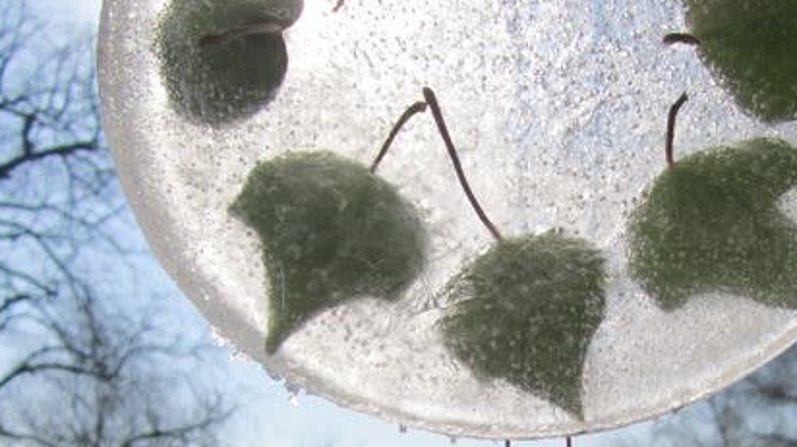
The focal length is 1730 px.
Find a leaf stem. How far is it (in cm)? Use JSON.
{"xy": [457, 163], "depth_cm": 38.4}
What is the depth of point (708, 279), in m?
0.392
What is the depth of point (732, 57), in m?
0.388
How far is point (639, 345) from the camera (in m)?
0.394
